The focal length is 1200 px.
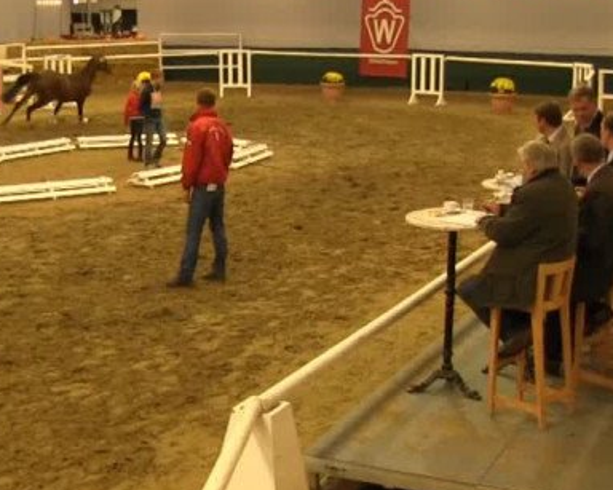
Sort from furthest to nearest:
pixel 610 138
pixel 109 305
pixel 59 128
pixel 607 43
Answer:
pixel 607 43
pixel 59 128
pixel 109 305
pixel 610 138

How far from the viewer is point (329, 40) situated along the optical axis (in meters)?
27.7

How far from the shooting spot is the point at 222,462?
4075 mm

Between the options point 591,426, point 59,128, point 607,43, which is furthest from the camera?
point 607,43

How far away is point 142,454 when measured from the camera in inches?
237

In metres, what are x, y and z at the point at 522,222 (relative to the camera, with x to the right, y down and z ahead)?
(1.06, -0.11, 5.92)

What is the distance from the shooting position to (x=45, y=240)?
36.3 feet

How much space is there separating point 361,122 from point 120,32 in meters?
14.2

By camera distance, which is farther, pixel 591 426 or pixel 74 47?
pixel 74 47

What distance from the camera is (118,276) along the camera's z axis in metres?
9.73

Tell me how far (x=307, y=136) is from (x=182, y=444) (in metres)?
12.8

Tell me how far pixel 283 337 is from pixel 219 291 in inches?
54.2

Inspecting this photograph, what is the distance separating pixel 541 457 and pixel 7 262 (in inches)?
234

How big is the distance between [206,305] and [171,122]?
38.5ft

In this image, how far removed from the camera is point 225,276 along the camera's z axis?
9.70m

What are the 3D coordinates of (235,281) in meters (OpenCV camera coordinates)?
(-0.57, 0.30, 9.63)

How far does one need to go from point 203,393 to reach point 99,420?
2.34ft

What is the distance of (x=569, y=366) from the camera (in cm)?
612

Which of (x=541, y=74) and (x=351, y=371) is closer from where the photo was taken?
(x=351, y=371)

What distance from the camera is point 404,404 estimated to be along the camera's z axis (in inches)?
245

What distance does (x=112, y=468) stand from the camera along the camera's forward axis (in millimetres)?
5833

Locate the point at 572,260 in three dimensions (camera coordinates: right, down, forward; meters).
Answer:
(1.31, 0.08, 6.00)

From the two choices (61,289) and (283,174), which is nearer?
(61,289)
